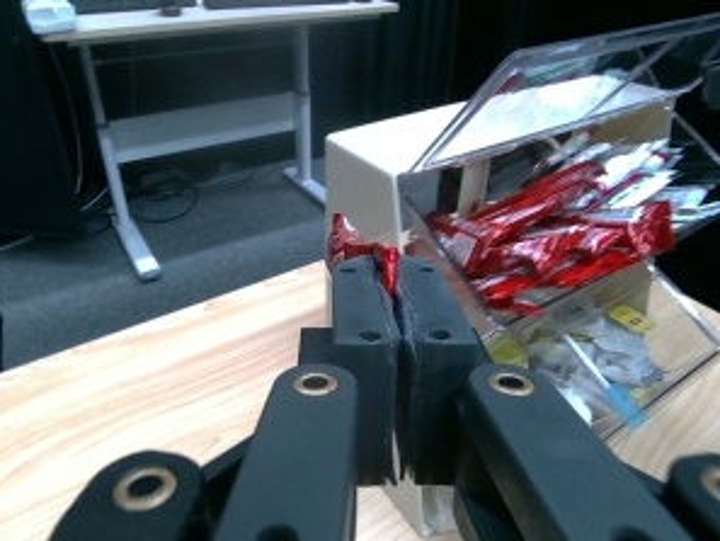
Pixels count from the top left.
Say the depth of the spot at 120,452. From where the picture was taken, the spot at 120,452 is about 40.7 cm away.
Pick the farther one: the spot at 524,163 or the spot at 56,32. When the spot at 524,163 and the spot at 56,32 are compared by camera distance, the farther is the spot at 56,32.
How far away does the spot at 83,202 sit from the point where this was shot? The distance between the camera and the spot at 83,202 comes out to 187.5 cm.
